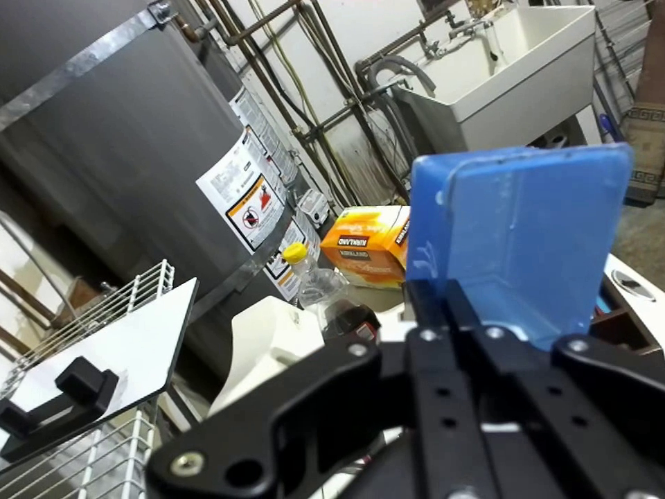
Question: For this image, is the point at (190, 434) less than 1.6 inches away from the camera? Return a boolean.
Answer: false

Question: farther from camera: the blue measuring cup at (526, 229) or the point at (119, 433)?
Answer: the point at (119, 433)

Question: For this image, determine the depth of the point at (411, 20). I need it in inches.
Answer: 82 inches

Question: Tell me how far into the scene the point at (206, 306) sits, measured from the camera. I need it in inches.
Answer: 47 inches

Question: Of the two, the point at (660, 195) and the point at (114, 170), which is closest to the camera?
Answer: the point at (114, 170)

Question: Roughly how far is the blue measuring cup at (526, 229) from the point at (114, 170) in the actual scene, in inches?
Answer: 41 inches

